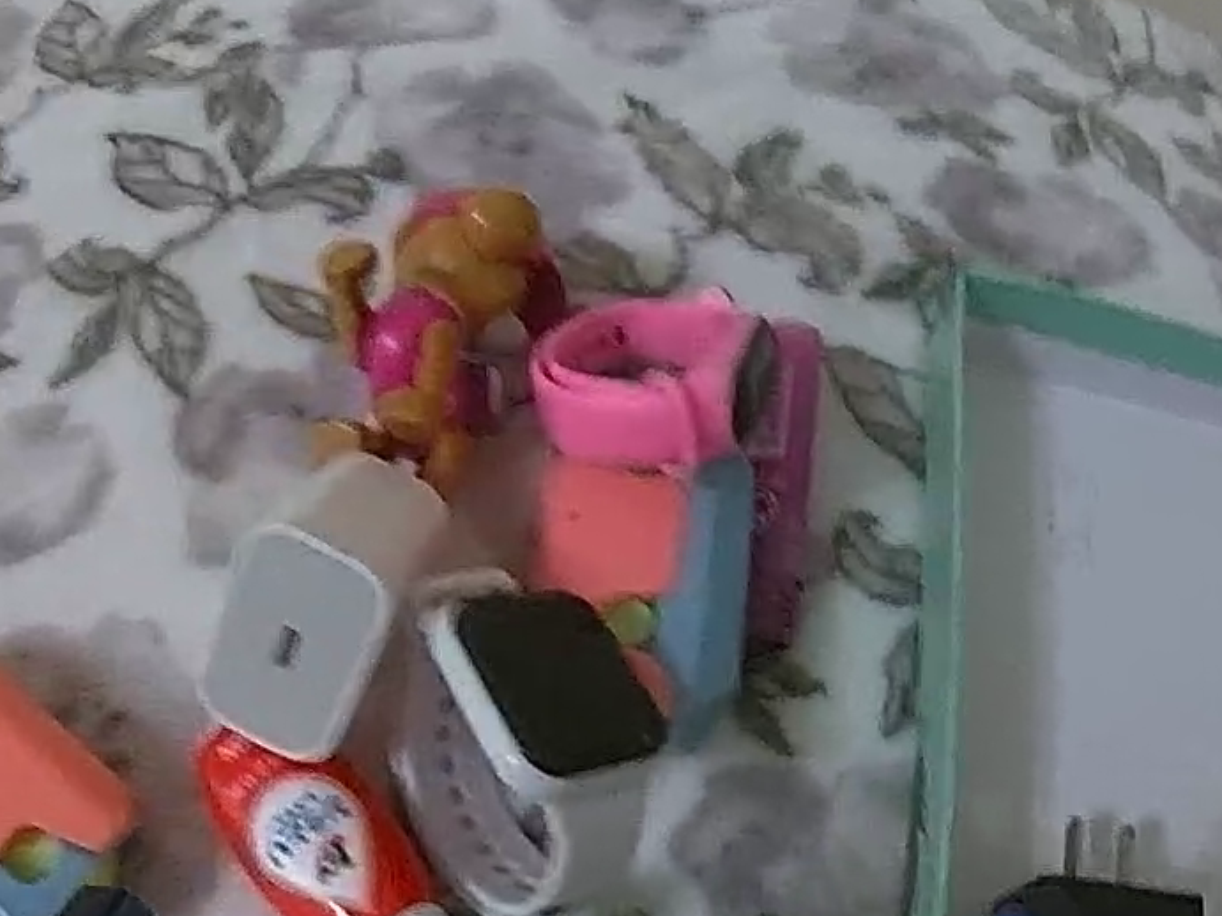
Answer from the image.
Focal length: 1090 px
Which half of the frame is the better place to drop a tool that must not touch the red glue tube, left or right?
right
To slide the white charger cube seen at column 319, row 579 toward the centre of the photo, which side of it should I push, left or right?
left
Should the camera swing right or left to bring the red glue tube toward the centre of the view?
left
